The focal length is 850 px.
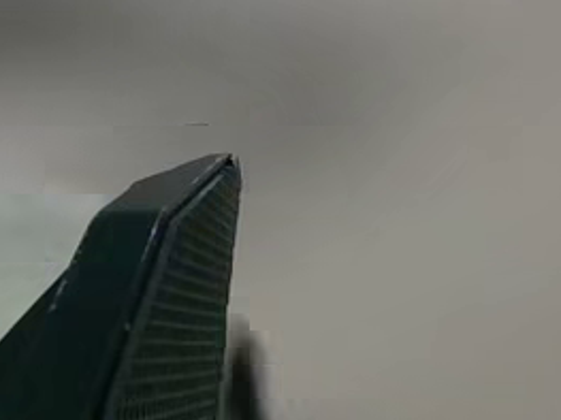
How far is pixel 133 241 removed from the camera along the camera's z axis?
0.252 feet

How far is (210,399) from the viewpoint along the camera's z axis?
0.09 m

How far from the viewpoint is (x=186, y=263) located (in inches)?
3.18

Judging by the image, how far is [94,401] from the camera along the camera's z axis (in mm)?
64

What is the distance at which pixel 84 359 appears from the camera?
6.7 cm

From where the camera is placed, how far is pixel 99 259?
76 mm
